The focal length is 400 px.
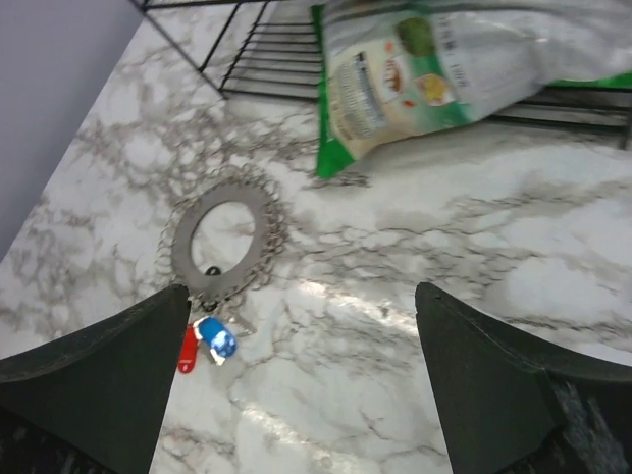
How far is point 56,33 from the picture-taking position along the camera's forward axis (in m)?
0.64

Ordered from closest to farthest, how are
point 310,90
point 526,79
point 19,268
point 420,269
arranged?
point 526,79, point 420,269, point 310,90, point 19,268

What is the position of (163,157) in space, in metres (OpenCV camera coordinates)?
(-0.202, -0.105, 0.530)

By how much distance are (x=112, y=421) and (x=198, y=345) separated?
12.38 inches

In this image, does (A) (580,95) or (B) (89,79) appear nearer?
(A) (580,95)

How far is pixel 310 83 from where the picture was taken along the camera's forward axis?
0.45 meters

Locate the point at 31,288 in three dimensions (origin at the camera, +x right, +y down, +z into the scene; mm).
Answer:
(-405, 74, 562)

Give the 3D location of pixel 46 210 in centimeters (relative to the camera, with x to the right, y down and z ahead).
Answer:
(-42.2, -4.1, 62.0)

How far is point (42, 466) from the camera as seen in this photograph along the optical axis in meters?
0.07

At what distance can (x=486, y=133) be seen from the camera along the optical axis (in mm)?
339

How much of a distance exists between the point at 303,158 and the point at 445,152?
5.72 inches

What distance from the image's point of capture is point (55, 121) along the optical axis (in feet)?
2.19

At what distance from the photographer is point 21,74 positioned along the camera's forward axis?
614mm

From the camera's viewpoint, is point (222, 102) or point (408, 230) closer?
point (408, 230)

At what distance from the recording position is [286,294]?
37.1 cm

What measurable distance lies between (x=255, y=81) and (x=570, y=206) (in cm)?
37.5

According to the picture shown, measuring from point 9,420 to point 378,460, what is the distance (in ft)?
0.91

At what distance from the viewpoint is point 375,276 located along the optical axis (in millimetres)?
338

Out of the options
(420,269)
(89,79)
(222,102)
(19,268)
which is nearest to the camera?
(420,269)

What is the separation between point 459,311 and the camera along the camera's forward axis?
0.360 ft

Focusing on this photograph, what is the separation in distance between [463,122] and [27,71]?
66.6 cm

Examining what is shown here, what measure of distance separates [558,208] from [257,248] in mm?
264

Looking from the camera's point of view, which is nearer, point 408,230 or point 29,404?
point 29,404
